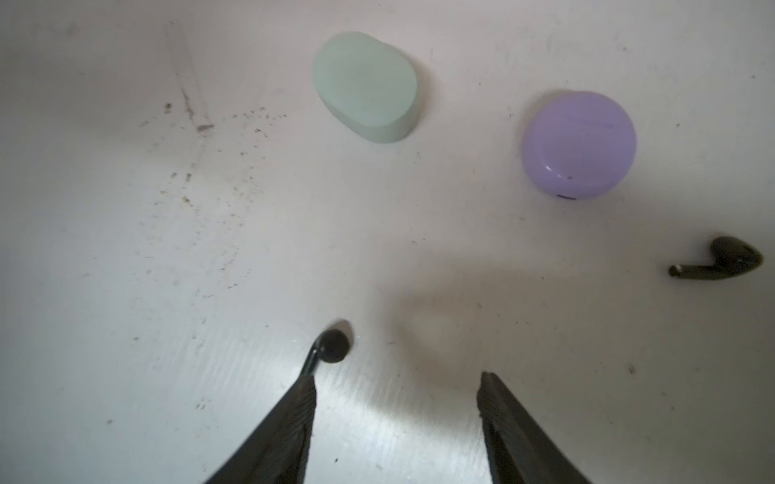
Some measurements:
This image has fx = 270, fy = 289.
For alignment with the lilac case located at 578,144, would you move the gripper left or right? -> Right.
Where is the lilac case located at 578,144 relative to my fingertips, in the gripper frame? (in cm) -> Right 8.6 cm, up 6.6 cm, forward 6.8 cm.
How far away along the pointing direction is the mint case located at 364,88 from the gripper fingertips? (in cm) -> 9.1 cm.
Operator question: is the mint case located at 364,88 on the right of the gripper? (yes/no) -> No.
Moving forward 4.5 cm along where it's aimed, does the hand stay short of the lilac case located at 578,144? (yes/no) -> Yes.
